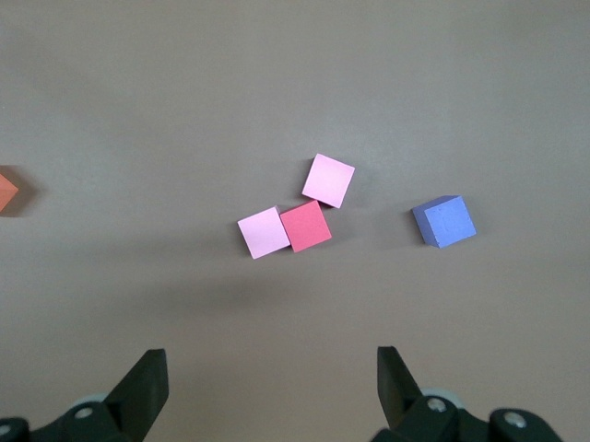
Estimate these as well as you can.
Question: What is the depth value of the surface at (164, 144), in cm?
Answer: 56.9

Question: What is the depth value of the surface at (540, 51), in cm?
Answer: 55.5

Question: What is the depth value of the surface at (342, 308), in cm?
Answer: 58.9

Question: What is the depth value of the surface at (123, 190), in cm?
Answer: 57.5

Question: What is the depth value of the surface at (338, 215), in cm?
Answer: 57.7

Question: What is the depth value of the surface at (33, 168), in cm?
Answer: 57.3

